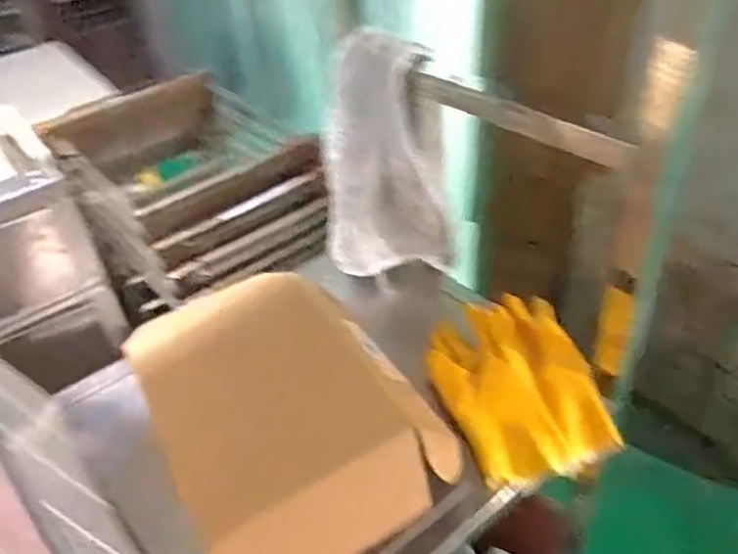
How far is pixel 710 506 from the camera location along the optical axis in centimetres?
156.6

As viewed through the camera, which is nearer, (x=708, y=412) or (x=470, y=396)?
(x=470, y=396)

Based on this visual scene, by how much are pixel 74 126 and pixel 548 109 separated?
1137 mm

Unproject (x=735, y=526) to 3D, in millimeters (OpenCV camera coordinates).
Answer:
(914, 621, 1567)

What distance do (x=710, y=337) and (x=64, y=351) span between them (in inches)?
52.90

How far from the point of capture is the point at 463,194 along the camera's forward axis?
1810mm

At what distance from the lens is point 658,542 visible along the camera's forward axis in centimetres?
158.3

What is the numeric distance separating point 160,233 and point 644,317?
1147mm

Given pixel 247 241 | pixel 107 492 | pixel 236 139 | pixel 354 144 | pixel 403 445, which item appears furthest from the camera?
pixel 236 139

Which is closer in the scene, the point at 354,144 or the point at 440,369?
the point at 440,369

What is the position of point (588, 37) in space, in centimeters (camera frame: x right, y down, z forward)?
(50.6, -55.1, 144.7)

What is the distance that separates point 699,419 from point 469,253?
2.525 feet

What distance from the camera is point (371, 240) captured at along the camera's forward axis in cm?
99.9

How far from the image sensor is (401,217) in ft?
3.178

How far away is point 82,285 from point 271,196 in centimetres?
37.9

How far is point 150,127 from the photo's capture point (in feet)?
5.176

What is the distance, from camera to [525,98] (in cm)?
158.2

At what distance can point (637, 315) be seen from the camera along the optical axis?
1560mm

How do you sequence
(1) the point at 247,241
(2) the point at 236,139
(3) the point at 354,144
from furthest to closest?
(2) the point at 236,139 → (1) the point at 247,241 → (3) the point at 354,144

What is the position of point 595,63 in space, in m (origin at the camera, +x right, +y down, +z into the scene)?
(0.524, -0.495, 1.453)

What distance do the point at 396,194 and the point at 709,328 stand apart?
915 mm

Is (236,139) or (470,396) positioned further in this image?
(236,139)

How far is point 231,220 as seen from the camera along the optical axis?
1.159m
